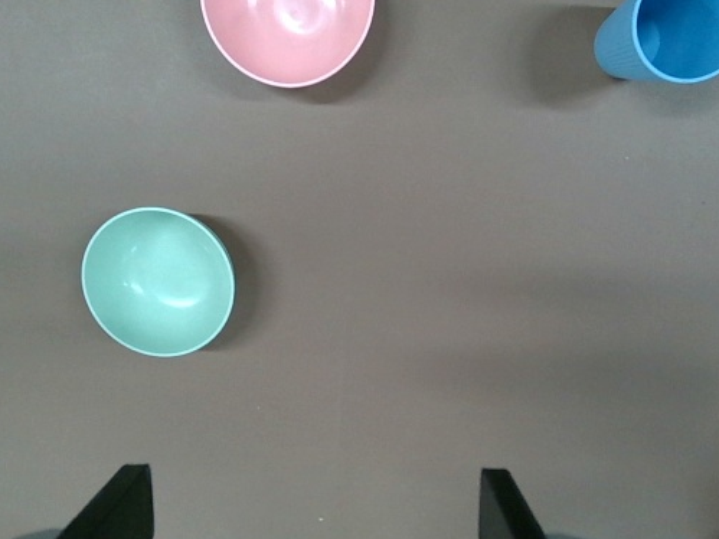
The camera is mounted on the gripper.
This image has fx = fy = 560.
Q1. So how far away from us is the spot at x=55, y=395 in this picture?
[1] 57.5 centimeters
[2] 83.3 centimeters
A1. 1

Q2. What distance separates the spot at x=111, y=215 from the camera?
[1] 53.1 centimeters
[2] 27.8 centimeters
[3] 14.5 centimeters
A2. 1

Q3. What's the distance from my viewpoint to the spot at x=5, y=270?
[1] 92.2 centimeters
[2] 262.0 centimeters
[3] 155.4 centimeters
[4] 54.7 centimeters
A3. 4

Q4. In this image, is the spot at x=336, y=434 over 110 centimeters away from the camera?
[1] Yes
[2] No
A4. 2

